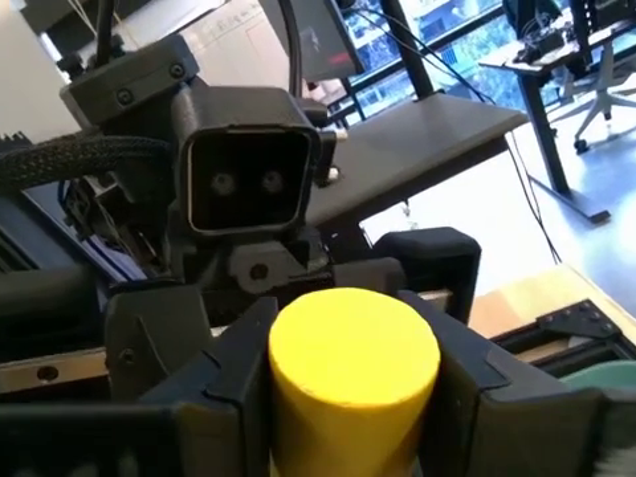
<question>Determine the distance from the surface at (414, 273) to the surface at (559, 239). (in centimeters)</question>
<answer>211.7</answer>
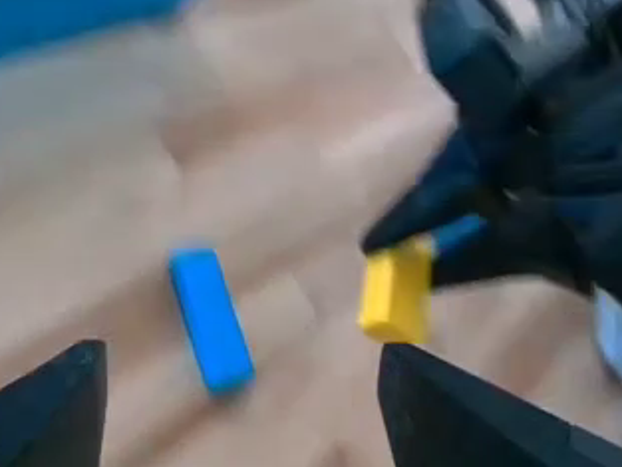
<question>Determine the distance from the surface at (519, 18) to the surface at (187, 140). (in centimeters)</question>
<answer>47.3</answer>
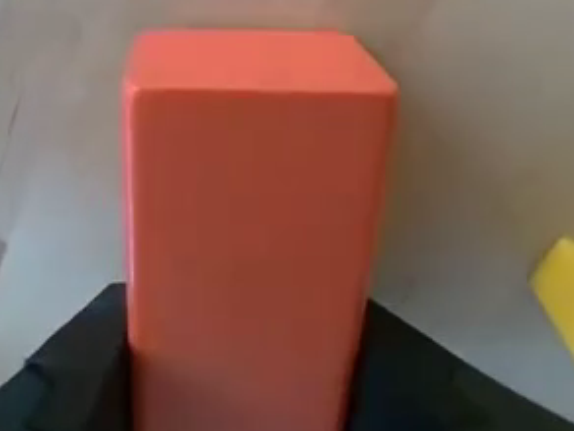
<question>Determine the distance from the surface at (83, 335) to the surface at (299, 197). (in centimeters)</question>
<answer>3.4</answer>
